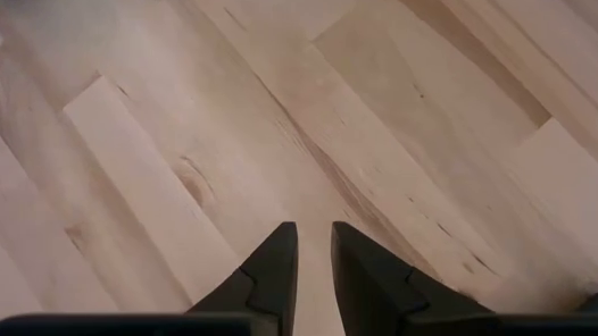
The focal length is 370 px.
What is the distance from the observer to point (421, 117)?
0.269m

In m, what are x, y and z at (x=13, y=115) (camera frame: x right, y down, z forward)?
(-0.226, -0.042, 0.282)

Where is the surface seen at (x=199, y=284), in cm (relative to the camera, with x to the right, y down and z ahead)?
(-7.1, 8.3, 25.9)

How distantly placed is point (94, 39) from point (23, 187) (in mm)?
128

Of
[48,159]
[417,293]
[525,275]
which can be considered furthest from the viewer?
[48,159]

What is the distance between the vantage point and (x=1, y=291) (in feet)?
0.865

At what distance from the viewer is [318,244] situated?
0.260 m

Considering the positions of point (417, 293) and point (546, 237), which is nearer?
point (417, 293)

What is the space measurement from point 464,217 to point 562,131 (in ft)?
0.300

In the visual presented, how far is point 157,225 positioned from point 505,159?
25.1 cm

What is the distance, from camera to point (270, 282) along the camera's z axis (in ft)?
0.224

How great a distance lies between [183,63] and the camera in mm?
281

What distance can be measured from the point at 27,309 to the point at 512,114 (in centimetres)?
37.7

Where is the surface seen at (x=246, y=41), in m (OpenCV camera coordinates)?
(-0.040, -0.096, 0.282)

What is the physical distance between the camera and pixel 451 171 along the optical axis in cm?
26.3

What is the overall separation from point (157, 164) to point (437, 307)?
9.75 inches

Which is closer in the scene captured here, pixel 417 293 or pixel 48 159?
pixel 417 293

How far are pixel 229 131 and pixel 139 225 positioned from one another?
96 mm

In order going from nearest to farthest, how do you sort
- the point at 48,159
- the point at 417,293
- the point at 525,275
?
1. the point at 417,293
2. the point at 525,275
3. the point at 48,159

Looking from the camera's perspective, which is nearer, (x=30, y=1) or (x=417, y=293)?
(x=417, y=293)

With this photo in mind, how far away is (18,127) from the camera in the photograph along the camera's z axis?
0.281 meters

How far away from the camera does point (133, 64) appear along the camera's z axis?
28.3 centimetres

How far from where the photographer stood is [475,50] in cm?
27.3
